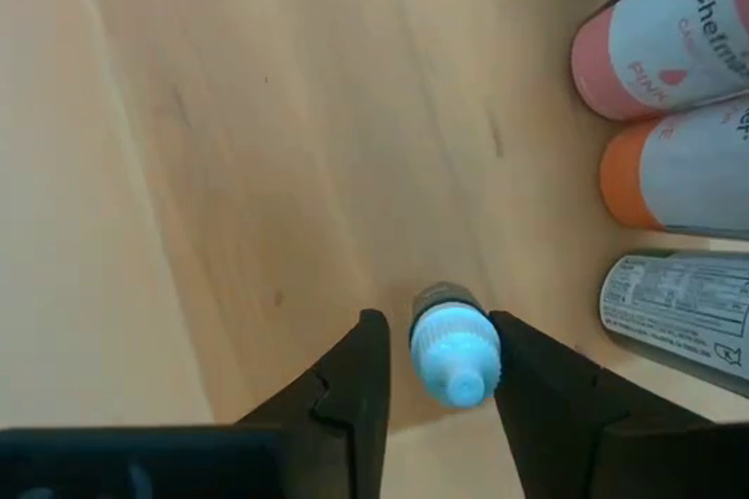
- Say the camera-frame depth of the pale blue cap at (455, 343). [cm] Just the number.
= 8.3
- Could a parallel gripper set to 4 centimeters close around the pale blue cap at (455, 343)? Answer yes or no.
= yes
